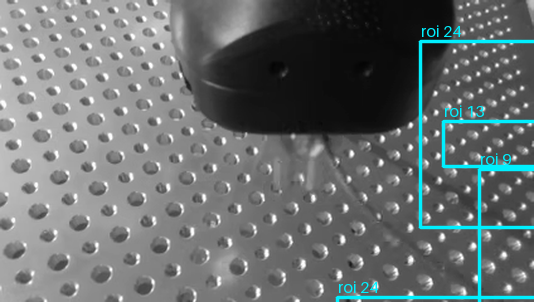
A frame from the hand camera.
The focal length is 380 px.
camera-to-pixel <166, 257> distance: 7.4 inches.
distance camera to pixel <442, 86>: 11.8 inches.
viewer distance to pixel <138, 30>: 10.4 inches.
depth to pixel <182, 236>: 7.7 inches.
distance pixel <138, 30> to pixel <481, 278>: 10.5 inches.
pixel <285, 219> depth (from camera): 8.4 inches.
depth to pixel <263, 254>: 7.9 inches.
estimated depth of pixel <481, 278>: 8.6 inches.
